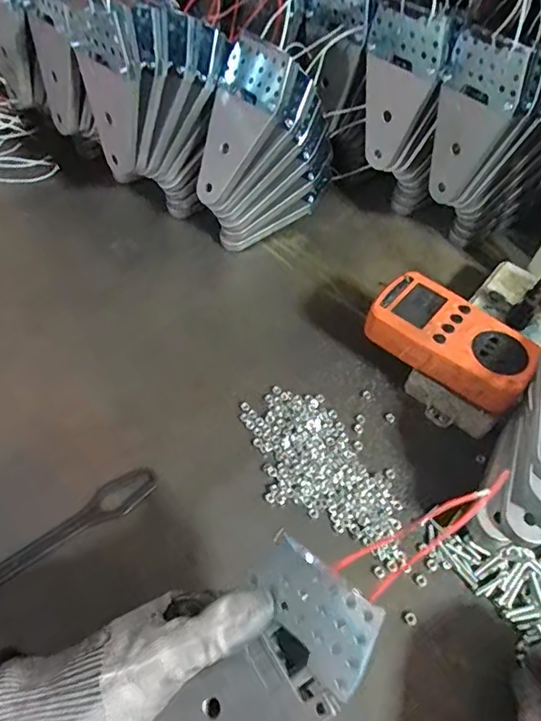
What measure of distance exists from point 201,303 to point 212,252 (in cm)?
7.0

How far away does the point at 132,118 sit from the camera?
42.4cm

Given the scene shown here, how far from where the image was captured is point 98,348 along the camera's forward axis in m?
0.47

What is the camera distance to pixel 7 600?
349mm

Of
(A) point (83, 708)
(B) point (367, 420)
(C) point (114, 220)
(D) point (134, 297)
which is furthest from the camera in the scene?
(C) point (114, 220)

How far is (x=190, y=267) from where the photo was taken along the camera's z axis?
52.8cm

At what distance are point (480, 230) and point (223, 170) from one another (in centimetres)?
27.3

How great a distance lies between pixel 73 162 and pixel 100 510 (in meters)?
0.39

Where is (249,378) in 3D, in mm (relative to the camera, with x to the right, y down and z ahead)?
(-18, 15, 450)

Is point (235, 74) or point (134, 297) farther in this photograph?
point (134, 297)

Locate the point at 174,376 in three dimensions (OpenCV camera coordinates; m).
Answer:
(-0.080, 0.013, 0.446)

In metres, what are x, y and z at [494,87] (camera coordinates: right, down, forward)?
(0.171, -0.209, 0.410)

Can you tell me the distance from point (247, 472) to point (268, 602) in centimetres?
15.4

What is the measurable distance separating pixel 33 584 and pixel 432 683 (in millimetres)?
264

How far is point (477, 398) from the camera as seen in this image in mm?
399

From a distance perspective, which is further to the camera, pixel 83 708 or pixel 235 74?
pixel 235 74

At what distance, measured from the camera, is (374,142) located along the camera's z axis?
498 mm

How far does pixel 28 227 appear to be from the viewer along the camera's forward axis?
543 millimetres

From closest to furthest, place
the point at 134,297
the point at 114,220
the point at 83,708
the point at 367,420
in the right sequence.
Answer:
the point at 83,708 < the point at 367,420 < the point at 134,297 < the point at 114,220

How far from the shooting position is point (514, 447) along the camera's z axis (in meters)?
0.37

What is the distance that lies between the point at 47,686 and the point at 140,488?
0.16 m

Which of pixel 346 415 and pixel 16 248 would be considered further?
pixel 16 248

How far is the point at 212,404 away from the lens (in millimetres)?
436
